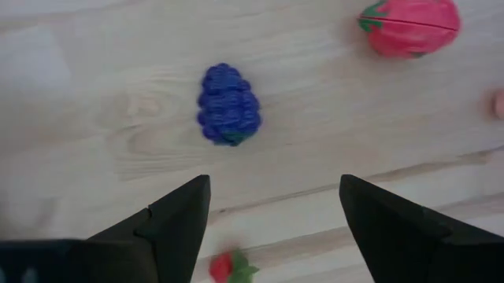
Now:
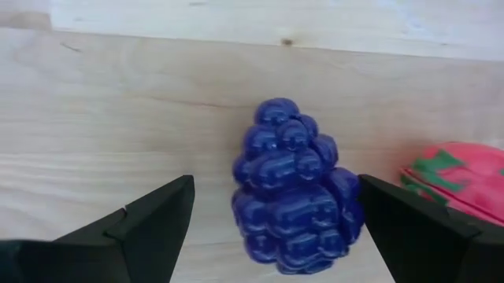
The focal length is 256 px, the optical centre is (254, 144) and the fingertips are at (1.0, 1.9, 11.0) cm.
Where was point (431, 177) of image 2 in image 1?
[372, 13]
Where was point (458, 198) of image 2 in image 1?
[388, 18]
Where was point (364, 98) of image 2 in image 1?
out of view
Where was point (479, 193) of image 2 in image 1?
[400, 11]
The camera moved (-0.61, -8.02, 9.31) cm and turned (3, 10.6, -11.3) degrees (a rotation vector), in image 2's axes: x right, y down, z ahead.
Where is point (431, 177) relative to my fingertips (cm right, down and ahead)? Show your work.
In image 1: (372, 13)
Lens distortion: small
Corrected for the turn = (372, 13) rotated by (-3, -10.6, 11.3) degrees = (336, 57)
Shift in y = 57 - 177 = -120 px
Pixels from centre = 57 - 144 = -87 px
Depth = (focal length · move down - pixels from centre · move ahead) / shift = (256 · (-8.02) - (-87) · 9.31) / (-120) = (-2053.12 - (-809.97)) / (-120) = -1243.15 / (-120) = 10.4 cm
Right of the camera ≈ 7.4 cm
Down from the camera ≈ 1.4 cm
Offset = (right, down, depth) - fingertips = (7.4, 1.4, 10.4) - (1.0, 1.9, 11.0) = (6.4, -0.5, -0.6) cm
Would the fingertips close on that exact spot? no
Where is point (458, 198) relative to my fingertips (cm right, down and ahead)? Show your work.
In image 1: (388, 18)
Lens distortion: small
Corrected for the turn = (388, 18) rotated by (-3, -10.6, 11.3) degrees = (349, 65)
Shift in y = 65 - 198 = -133 px
Pixels from centre = 65 - 144 = -79 px
Depth = (focal length · move down - pixels from centre · move ahead) / shift = (256 · (-8.02) - (-79) · 9.31) / (-133) = (-2053.12 - (-735.49)) / (-133) = -1317.63 / (-133) = 9.9 cm
Right of the camera ≈ 8.1 cm
Down from the camera ≈ 2.1 cm
Offset = (right, down, depth) - fingertips = (8.1, 2.1, 9.9) - (1.0, 1.9, 11.0) = (7.1, 0.2, -1.1) cm
Would the fingertips close on that exact spot? no
